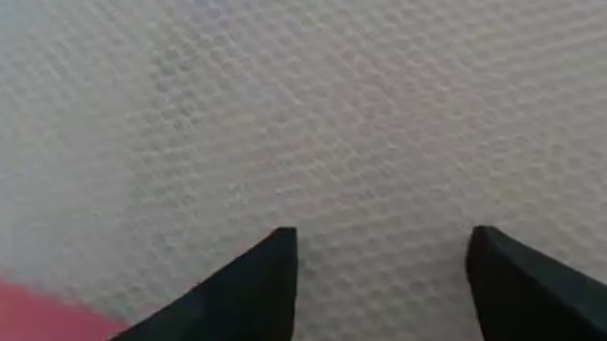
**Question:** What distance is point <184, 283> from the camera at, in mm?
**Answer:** 114

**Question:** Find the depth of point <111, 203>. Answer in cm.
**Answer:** 11.9

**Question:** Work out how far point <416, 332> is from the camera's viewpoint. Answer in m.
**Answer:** 0.106

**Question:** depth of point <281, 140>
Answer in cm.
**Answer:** 11.6

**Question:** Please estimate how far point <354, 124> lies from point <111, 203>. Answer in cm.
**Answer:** 5.8

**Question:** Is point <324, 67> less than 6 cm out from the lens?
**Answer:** nope

